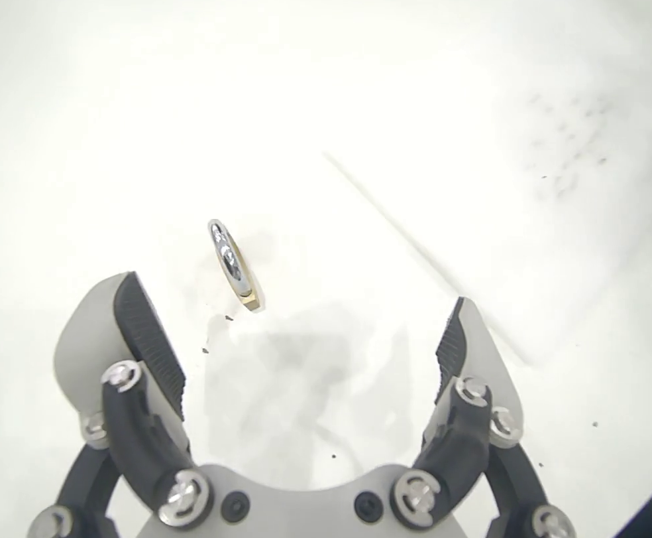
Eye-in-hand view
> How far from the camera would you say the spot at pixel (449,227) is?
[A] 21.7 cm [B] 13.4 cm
[A]
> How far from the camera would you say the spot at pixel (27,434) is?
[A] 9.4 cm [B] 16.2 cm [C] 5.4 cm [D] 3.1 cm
[B]
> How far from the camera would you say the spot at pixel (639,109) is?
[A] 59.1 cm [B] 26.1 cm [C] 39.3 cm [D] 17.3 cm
[B]
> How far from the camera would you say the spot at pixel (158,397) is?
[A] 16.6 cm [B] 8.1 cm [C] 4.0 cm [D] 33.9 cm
[B]
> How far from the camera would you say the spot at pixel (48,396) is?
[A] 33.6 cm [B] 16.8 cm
[B]
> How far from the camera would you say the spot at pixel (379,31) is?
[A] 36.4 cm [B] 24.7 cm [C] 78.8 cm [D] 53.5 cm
[B]
